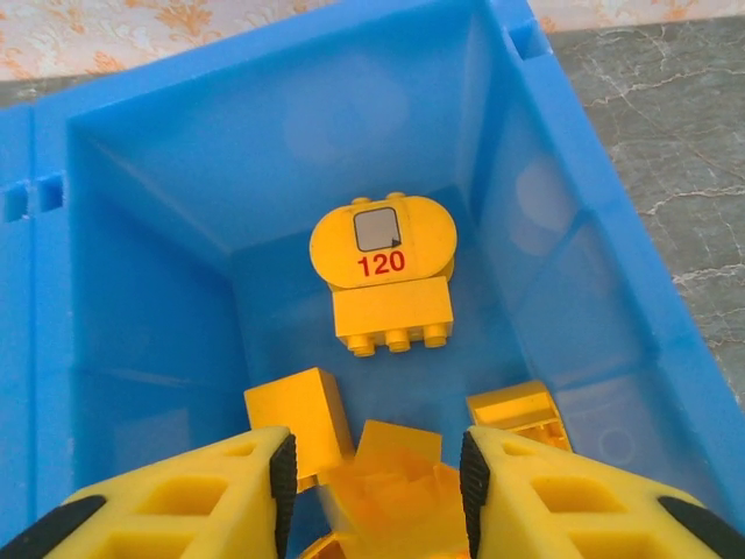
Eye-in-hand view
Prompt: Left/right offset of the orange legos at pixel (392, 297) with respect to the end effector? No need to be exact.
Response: right: 6 mm

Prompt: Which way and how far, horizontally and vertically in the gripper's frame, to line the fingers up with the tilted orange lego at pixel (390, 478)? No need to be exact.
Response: right: 4 mm / down: 55 mm

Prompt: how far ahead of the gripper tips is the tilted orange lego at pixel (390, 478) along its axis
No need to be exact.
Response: ~38 mm

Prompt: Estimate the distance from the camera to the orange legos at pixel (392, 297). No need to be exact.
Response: ~187 mm

